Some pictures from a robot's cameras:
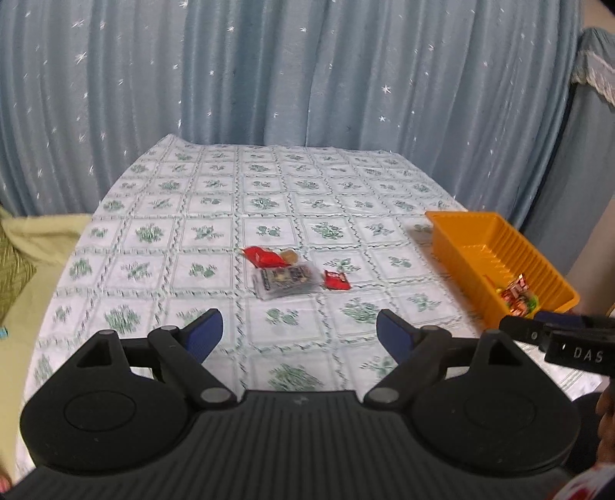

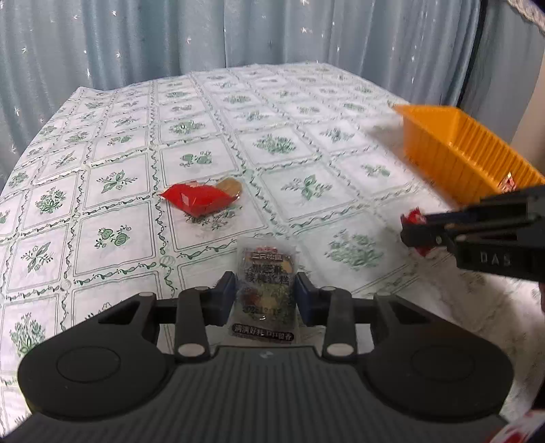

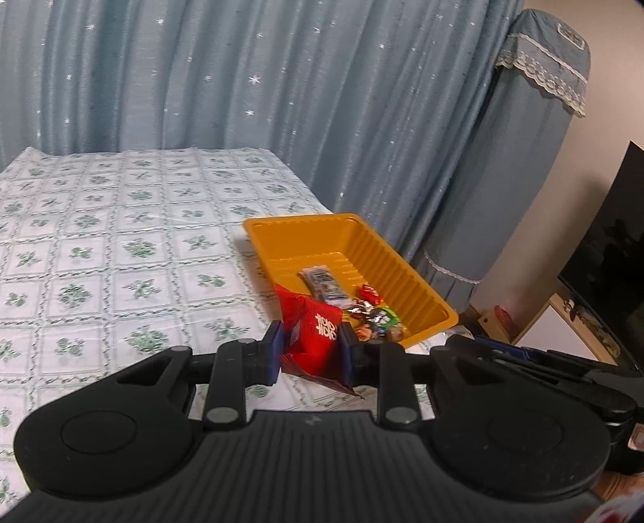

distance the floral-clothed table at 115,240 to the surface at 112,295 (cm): 11.6
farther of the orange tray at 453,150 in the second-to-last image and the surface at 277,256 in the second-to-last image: orange tray at 453,150 in the second-to-last image
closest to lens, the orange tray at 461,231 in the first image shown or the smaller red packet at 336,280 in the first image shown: smaller red packet
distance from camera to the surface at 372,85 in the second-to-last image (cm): 55.4
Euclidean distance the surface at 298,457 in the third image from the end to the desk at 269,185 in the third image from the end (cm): 58.8
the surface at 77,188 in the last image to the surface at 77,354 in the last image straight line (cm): 41.8
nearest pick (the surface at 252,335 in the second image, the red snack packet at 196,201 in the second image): surface at 252,335 in the second image
